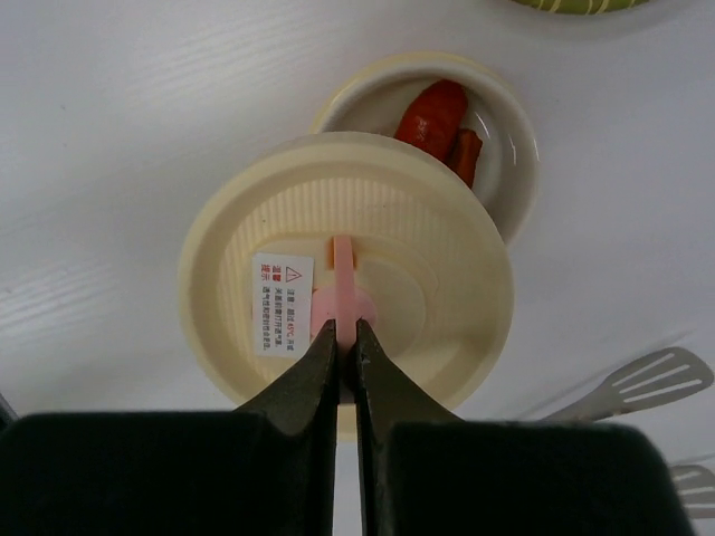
How much distance separates the camera from point (59, 166) in inches? Roughly is fine. Tell me briefly. -> That's 10 inches.
From where this photo was taken, how far away is point (521, 67) in inches? Roughly is fine. Tell me briefly. -> 9 inches from the camera.
From where the camera stands, is point (348, 338) or point (219, 61) closer? Tell me briefly. -> point (348, 338)
